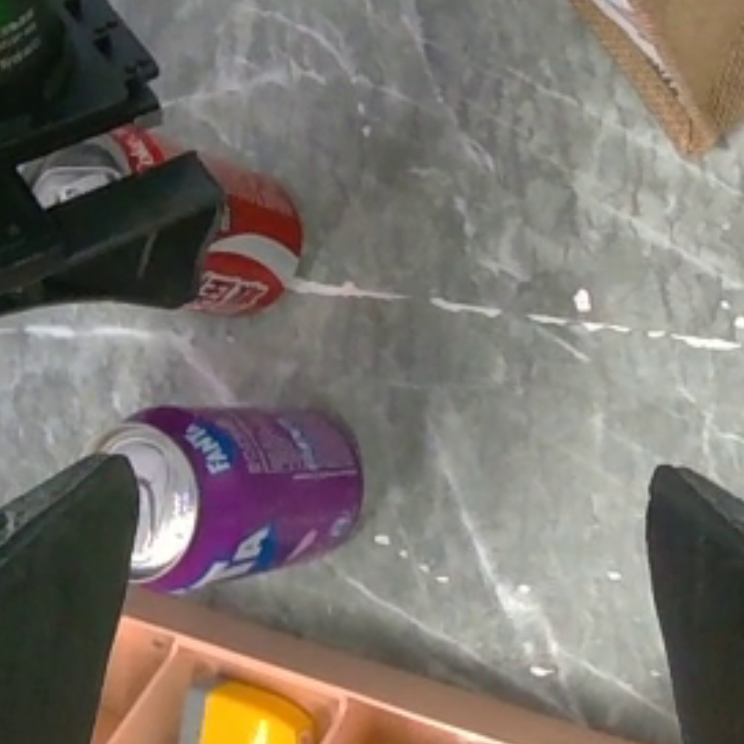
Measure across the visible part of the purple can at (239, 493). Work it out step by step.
Actual size ≈ 6.1 cm
Edge pixels: (218, 408), (259, 572)
Size in the image = sqrt((259 - 218)^2 + (572 - 408)^2) = 169 px
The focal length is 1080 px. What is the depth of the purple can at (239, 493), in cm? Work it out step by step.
Distance = focal length * actual size / size in the image = 1080 * 6.1 / 169 = 39.0 cm
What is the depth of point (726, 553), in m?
0.113
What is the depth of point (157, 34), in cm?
51.2
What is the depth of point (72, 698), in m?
0.117
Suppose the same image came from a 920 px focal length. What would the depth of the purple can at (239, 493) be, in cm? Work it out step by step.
Distance = focal length * actual size / size in the image = 920 * 6.1 / 169 = 33.2 cm
